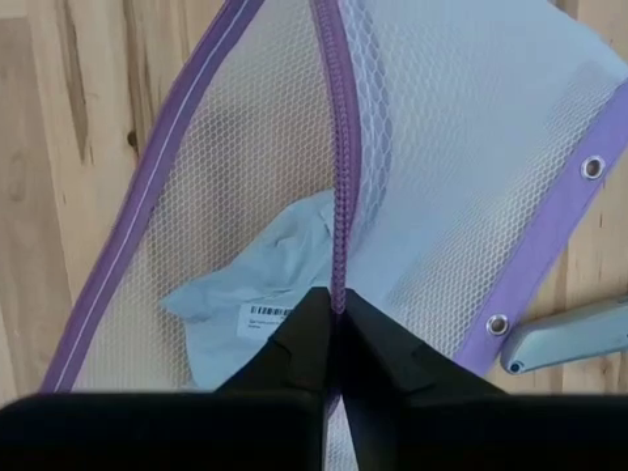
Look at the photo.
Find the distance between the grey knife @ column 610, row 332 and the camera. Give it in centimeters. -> 25.8 centimeters
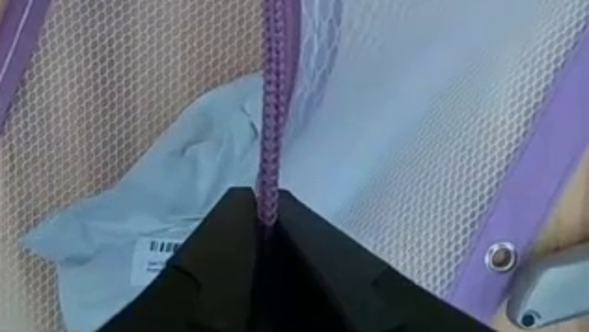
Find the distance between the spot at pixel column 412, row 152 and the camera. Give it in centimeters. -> 25.0 centimeters
